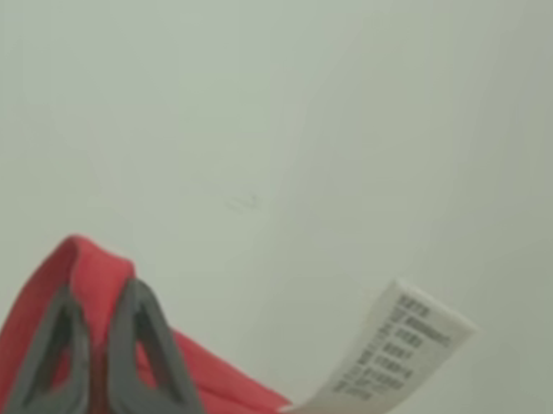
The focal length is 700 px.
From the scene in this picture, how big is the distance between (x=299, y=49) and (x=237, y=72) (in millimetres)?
74

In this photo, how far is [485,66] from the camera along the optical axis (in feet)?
2.634

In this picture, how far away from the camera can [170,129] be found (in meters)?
0.596

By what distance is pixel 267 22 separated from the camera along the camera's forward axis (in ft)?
2.161

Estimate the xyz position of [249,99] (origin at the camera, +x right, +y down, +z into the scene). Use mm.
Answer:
(-26, -94, 639)

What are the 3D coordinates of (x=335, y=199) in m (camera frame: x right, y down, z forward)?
(0.053, -0.006, 0.705)

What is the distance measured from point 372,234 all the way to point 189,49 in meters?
0.264

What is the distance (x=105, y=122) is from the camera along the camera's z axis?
1.868 feet

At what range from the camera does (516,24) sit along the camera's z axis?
824 mm

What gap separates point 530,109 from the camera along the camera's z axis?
84.9cm

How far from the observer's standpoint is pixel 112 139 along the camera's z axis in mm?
572

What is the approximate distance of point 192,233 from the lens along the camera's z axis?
612 mm

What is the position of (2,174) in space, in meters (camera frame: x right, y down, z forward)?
(-0.211, -0.028, 0.519)

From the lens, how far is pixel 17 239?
1.750ft
